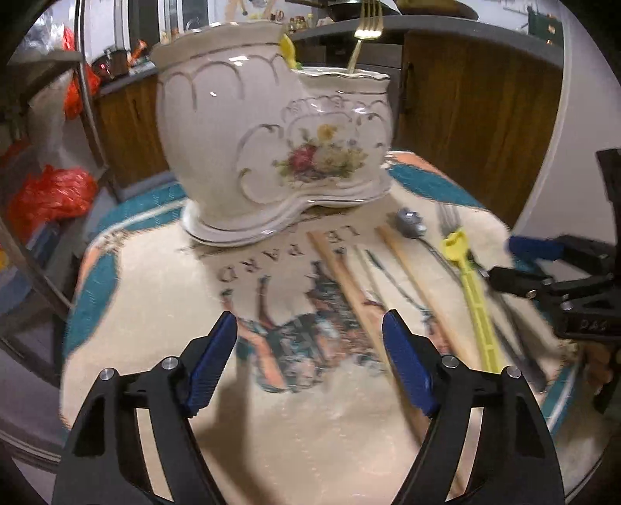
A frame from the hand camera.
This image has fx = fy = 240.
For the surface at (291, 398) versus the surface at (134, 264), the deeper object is the surface at (134, 264).
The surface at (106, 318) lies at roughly 0.127m from the camera.
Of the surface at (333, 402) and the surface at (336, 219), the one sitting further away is the surface at (336, 219).
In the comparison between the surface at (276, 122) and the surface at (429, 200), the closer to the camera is the surface at (276, 122).
